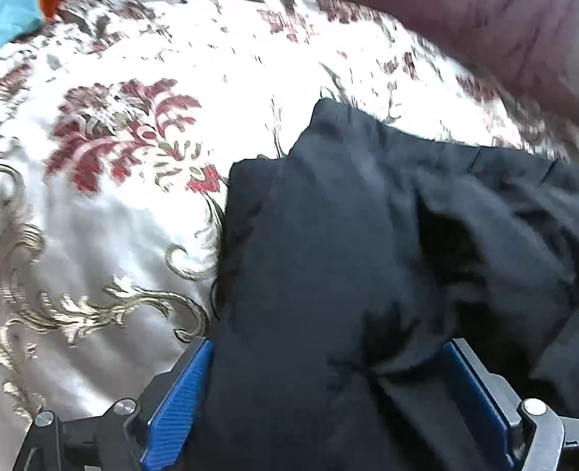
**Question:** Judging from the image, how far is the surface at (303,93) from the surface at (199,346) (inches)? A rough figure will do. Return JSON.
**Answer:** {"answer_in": 14}

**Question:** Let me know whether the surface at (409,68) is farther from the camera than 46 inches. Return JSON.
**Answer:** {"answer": false}

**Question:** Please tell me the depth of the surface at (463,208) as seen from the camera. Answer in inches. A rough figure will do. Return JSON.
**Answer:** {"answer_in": 7}

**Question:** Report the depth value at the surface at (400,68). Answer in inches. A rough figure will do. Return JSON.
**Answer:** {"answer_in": 22}

